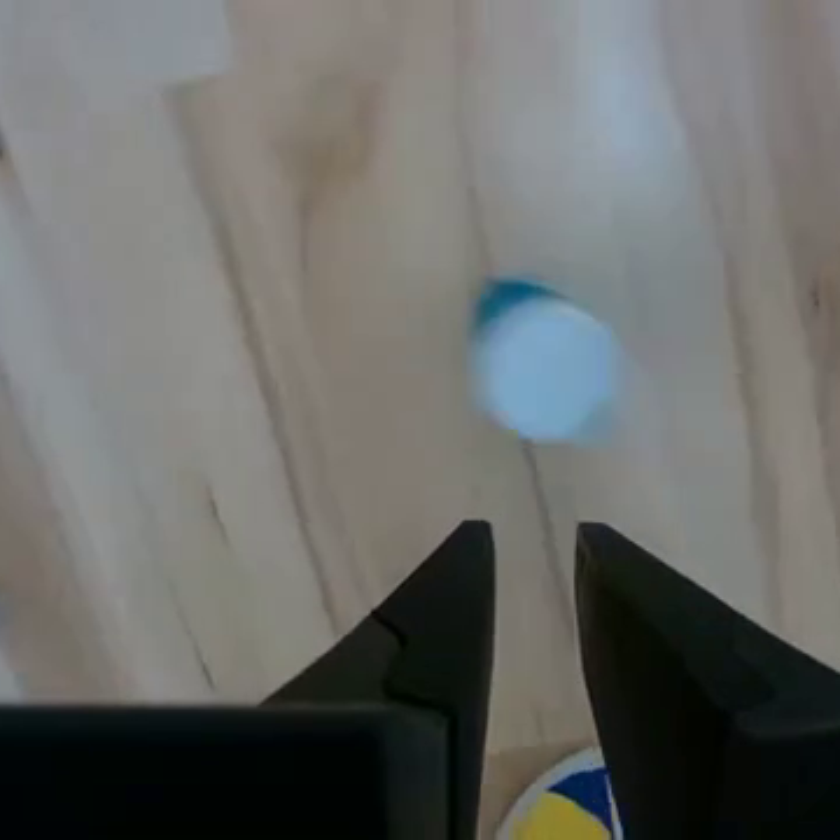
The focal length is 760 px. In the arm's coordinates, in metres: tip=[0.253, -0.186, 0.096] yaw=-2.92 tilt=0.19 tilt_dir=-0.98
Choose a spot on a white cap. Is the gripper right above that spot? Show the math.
White cap: at (547, 369)
Where the gripper would land: (526, 420)
Gap right in the picture ≈ 0.001 m
Gap up in the picture ≈ 0.024 m
Picture right, in the arm's axes = (cos(yaw), sin(yaw)) = (cos(-2.92), sin(-2.92)) = (-0.976, -0.220)
Picture up, in the arm's axes = (-sin(yaw), cos(yaw)) = (0.220, -0.976)
Move = gap right * picture right + gap up * picture up = 0.001 * (-0.976, -0.220) + 0.024 * (0.220, -0.976) = (0.004, -0.024) m
New position = tip + move = (0.253, -0.186) + (0.004, -0.024) = (0.257, -0.210) m
Distance to move = sqrt(0.004^2 + (-0.024)^2) = 0.024 m
Lined up (within 0.02 m)? 0.024 >= 0.02, so no
